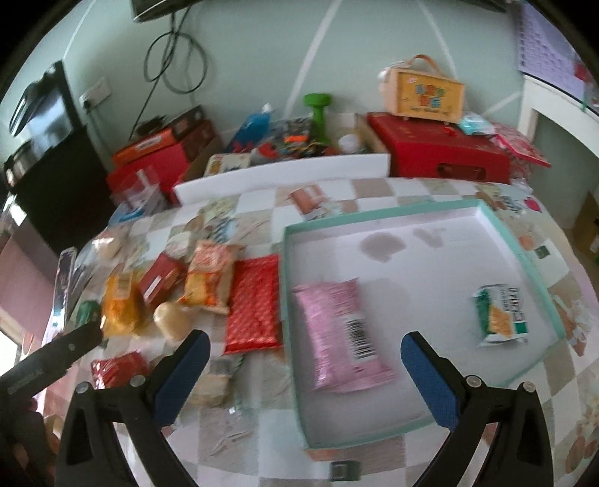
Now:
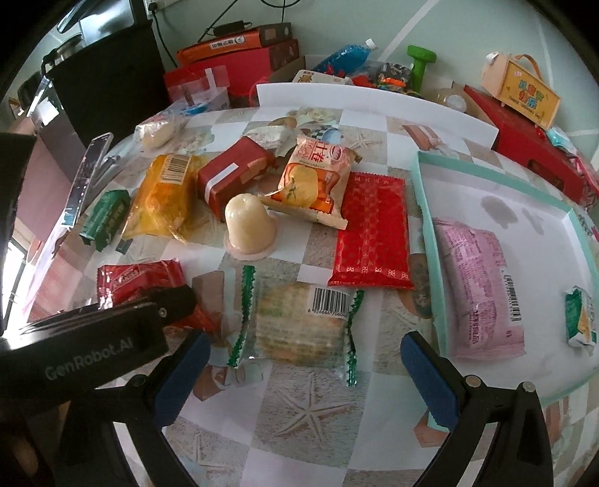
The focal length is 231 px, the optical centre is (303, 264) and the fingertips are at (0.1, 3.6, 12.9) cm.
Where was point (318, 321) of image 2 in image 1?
[212, 379]
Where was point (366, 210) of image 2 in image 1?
[246, 293]
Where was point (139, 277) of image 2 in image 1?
[114, 366]
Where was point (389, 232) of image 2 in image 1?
[261, 307]
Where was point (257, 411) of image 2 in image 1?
[197, 440]
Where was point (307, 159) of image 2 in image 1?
[200, 265]
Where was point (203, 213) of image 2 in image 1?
[148, 314]
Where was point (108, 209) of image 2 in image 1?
[86, 317]
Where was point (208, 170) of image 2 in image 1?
[144, 283]
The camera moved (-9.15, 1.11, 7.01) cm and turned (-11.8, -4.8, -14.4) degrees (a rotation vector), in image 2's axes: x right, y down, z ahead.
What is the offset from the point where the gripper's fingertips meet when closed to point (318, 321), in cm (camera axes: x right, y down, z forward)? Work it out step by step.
In image 1: (212, 379)
Lens distortion: too large to triangulate
Depth ≈ 12.8 cm
Right of the camera = (x − centre x) × depth / focal length = (318 − 303) × 12.8 / 231 = 0.8 cm
Down from the camera = (y − centre y) × depth / focal length = (321 − 264) × 12.8 / 231 = 3.2 cm
From the fingertips = (right, down, depth) − fingertips = (0.8, 3.2, 12.8) − (0.1, 3.6, 12.9) = (0.7, -0.4, -0.1) cm
If I closed now, would that point be between the fingertips? yes
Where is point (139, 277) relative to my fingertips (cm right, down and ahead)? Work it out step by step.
In image 1: (114, 366)
Lens distortion: too large to triangulate
Depth ≈ 11.4 cm
Right of the camera ≈ -9.9 cm
Down from the camera ≈ 0.8 cm
From the fingertips = (right, down, depth) − fingertips = (-9.9, 0.8, 11.4) − (0.1, 3.6, 12.9) = (-10.0, -2.8, -1.5) cm
If I closed now, would that point be between the fingertips? no
